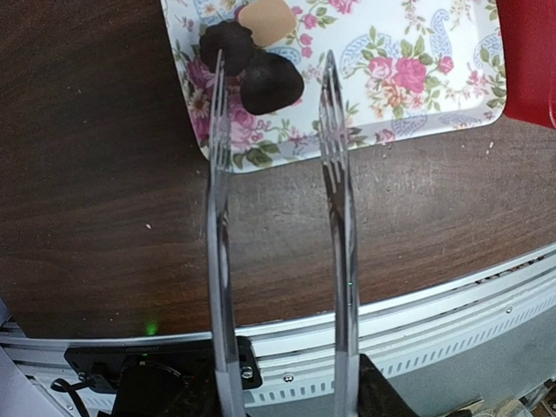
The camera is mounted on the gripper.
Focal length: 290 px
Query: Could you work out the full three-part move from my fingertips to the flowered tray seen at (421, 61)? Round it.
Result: Right: 9 cm / up: 11 cm / forward: 12 cm
